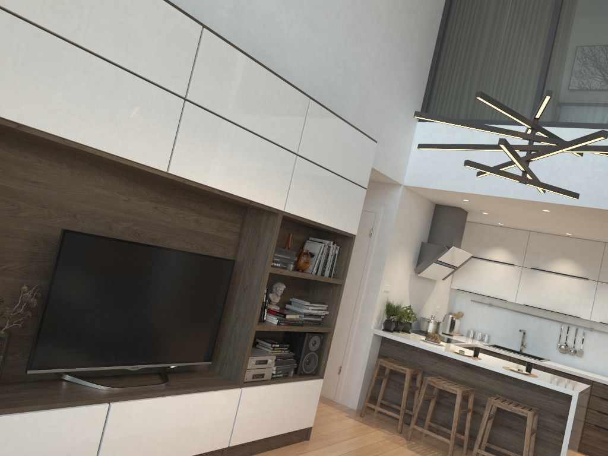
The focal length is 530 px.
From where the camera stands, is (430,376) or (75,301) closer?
(75,301)

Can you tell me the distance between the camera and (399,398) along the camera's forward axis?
5437mm

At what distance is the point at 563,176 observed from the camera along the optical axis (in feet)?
15.4

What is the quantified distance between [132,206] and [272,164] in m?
0.90

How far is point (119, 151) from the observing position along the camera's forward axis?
244 centimetres

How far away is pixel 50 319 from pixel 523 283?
5810mm

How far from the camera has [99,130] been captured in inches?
92.3

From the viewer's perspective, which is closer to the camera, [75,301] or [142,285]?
[75,301]

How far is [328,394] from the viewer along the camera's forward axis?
223 inches

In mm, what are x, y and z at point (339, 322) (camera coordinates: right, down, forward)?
(391, 1031, 5735)

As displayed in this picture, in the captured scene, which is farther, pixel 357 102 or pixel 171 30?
pixel 357 102

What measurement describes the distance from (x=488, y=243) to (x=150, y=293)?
5.27 meters

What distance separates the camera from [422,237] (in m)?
6.21

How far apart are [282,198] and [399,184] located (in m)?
2.46

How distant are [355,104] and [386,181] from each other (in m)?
1.23

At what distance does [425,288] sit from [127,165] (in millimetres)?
4750

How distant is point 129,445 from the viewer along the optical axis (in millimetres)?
2756

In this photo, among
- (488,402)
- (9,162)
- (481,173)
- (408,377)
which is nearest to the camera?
(9,162)

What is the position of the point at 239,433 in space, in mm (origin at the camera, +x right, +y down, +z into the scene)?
(-425, 1355, 3477)

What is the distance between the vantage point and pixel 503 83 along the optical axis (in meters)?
5.22

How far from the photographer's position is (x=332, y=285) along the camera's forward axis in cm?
433

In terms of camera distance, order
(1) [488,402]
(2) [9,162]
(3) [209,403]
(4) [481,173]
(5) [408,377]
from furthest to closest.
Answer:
(5) [408,377] > (1) [488,402] > (3) [209,403] > (4) [481,173] > (2) [9,162]

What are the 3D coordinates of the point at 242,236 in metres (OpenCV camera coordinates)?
(-0.42, 0.06, 3.63)
